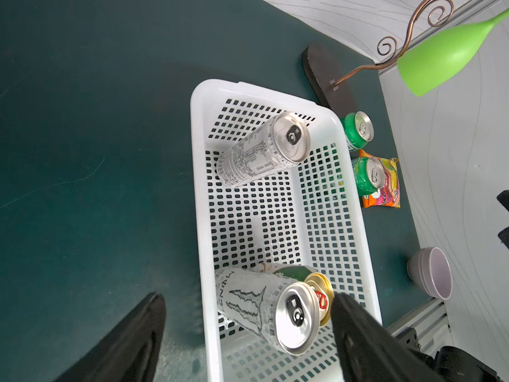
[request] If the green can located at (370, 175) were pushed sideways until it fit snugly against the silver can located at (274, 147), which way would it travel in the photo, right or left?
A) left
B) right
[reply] A
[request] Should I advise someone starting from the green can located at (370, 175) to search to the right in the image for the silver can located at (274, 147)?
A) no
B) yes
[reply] A
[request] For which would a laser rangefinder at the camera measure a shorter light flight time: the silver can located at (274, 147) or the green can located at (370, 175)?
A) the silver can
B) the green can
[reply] A
